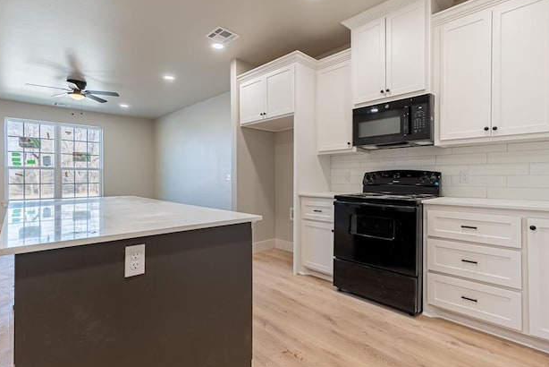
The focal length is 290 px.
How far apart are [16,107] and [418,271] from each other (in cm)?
760

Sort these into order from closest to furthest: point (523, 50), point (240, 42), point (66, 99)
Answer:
point (523, 50) < point (240, 42) < point (66, 99)

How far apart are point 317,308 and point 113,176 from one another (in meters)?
6.46

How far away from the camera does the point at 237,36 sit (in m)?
3.21

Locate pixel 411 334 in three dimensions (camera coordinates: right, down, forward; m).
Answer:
(0.93, 1.02, 1.98)

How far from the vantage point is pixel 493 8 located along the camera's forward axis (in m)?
2.10

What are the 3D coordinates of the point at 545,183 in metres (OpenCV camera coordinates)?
(1.95, 0.00, 2.11)

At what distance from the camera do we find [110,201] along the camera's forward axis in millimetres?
2288

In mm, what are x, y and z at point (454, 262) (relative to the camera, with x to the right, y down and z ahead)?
(1292, 567, 2099)

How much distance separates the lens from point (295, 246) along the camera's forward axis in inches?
125

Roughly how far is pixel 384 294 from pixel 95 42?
402 centimetres

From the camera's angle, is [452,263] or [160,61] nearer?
[452,263]

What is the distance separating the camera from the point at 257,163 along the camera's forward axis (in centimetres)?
403

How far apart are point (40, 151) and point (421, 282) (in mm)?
7412

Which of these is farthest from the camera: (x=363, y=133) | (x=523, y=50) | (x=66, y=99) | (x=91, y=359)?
(x=66, y=99)

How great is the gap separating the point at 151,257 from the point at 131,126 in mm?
7077

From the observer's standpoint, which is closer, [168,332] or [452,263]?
[168,332]

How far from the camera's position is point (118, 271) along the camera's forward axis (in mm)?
1133

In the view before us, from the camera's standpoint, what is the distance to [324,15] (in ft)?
9.20

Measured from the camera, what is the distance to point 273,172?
425 cm

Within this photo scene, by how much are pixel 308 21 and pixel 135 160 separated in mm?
6021

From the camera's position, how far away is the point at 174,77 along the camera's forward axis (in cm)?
452

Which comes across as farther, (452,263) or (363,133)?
(363,133)
